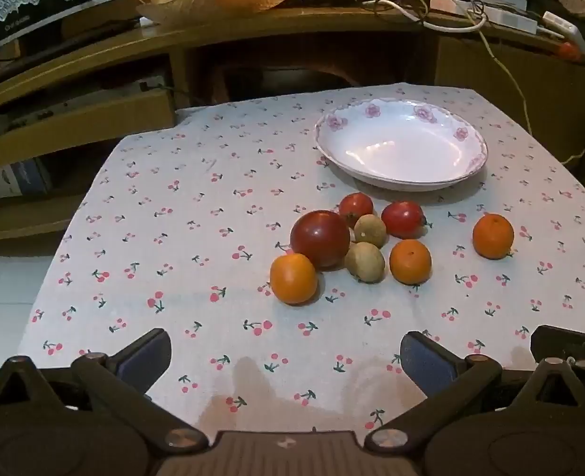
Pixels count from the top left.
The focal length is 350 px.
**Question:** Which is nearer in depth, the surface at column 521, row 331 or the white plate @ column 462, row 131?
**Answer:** the surface at column 521, row 331

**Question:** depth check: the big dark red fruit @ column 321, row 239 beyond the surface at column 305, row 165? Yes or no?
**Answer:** no

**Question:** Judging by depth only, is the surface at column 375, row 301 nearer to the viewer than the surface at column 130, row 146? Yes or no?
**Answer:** yes

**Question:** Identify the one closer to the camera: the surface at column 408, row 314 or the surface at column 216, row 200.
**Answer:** the surface at column 408, row 314

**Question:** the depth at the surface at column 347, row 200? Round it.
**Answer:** 11 inches

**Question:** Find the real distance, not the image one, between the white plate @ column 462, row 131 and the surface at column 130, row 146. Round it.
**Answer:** 17 inches

